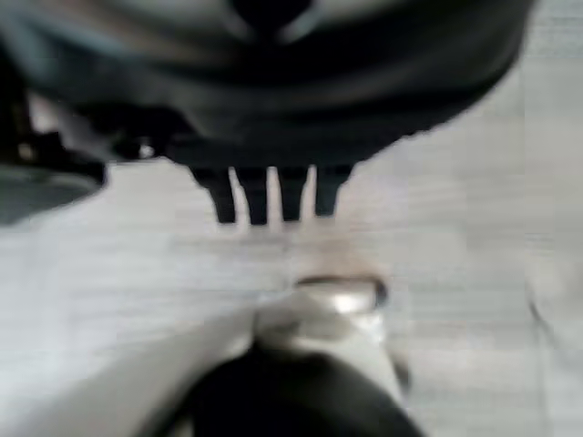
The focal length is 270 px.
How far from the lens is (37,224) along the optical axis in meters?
0.640

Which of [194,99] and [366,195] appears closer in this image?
[194,99]

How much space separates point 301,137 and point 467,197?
1.801ft

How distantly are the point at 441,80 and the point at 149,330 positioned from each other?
0.667m

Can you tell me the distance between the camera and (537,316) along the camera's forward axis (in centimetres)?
47.6

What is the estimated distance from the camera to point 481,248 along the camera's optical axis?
19.48 inches

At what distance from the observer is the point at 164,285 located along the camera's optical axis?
22.95 inches

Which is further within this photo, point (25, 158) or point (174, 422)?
point (174, 422)

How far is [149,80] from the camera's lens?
46 millimetres

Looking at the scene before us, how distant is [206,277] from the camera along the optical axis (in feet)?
1.856

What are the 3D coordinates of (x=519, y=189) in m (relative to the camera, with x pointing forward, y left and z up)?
(0.495, -0.413, 0.069)

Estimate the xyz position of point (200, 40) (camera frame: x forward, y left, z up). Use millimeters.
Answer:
(40, 13, 27)

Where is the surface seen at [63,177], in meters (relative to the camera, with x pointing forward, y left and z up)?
(0.094, 0.077, 0.017)

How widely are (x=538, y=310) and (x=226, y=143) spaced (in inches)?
24.81

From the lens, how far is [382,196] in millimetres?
525

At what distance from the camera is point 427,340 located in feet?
1.614

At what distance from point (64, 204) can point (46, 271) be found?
713mm

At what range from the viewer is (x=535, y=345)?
18.61 inches

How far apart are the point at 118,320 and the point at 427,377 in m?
0.625

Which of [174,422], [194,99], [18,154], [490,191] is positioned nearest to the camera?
[194,99]

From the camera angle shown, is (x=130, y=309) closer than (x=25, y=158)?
No

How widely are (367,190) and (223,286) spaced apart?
1.129 ft

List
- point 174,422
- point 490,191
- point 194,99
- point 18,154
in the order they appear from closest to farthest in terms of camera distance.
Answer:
point 194,99 → point 18,154 → point 174,422 → point 490,191
